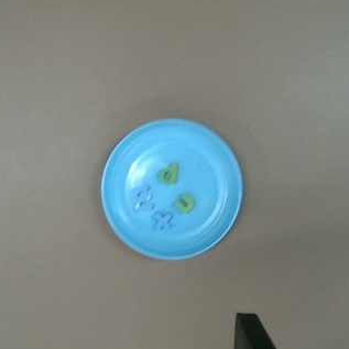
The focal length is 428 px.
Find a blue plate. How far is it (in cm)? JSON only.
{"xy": [204, 156], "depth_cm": 62.5}
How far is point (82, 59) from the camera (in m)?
0.640
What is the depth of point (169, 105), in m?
0.634
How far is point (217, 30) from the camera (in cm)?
63.0
